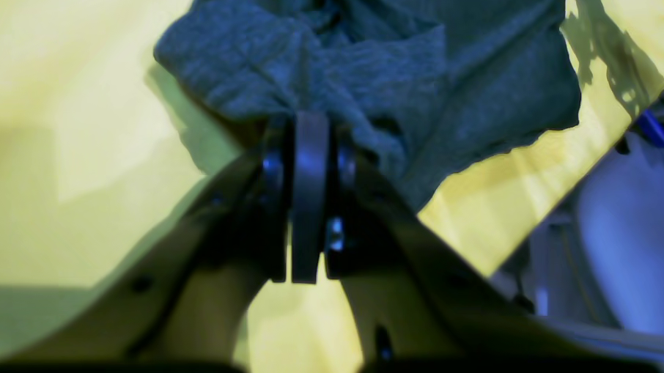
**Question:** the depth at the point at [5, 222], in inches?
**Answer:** 4.8 in.

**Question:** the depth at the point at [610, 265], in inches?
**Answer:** 43.5 in.

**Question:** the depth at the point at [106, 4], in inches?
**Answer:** 5.6 in.

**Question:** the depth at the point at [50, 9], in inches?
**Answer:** 5.2 in.

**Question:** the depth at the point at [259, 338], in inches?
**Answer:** 6.8 in.

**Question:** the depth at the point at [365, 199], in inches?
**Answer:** 3.5 in.

